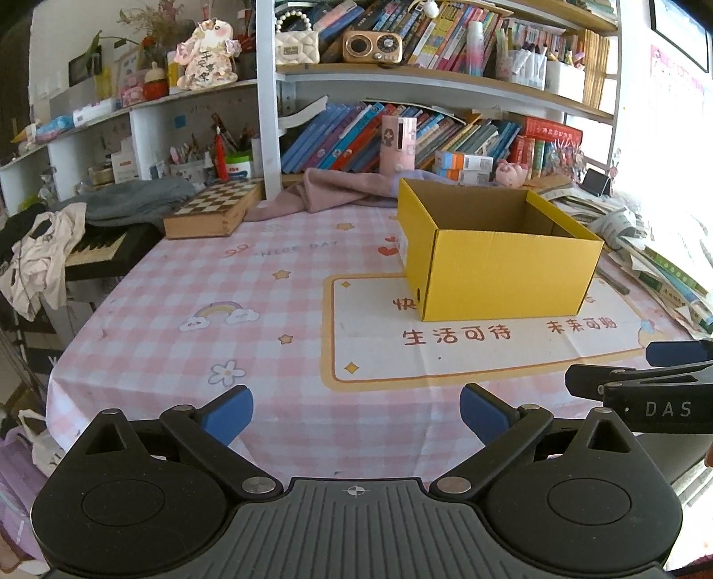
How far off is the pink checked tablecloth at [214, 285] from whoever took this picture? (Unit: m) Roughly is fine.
roughly 0.47 m
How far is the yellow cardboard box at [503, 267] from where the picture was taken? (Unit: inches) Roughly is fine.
roughly 14 in
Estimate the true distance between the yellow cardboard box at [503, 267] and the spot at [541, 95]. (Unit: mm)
roughly 635 mm
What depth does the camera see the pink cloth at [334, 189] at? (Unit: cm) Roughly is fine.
roughly 72 cm
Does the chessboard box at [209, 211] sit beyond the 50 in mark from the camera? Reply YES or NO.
NO
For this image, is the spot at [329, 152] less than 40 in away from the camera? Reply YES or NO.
YES
